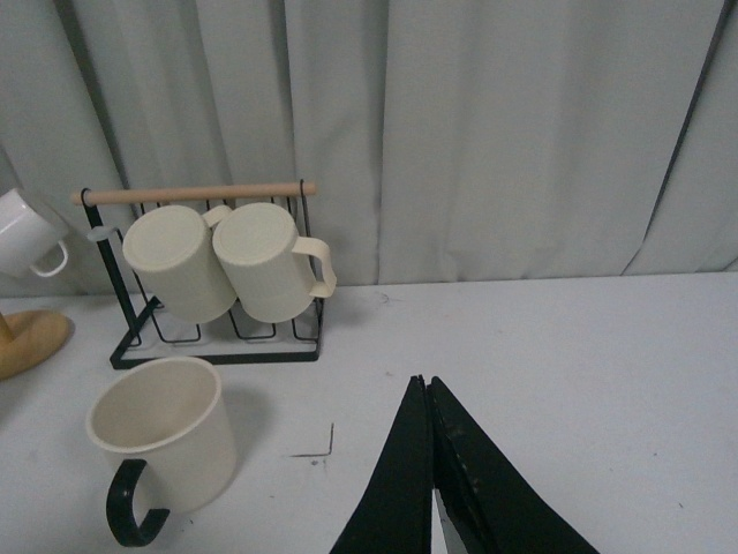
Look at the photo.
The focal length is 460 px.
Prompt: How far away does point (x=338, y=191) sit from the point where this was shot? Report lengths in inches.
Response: Its depth is about 20.6 in.

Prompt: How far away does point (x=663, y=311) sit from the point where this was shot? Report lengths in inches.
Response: Its depth is about 21.8 in.

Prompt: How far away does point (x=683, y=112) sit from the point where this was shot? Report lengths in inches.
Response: Its depth is about 18.5 in.

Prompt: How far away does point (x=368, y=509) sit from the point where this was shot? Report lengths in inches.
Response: Its depth is about 2.5 in.

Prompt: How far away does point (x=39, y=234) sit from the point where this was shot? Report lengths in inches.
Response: Its depth is about 18.6 in.

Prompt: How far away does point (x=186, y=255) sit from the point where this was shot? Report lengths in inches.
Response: Its depth is about 15.5 in.

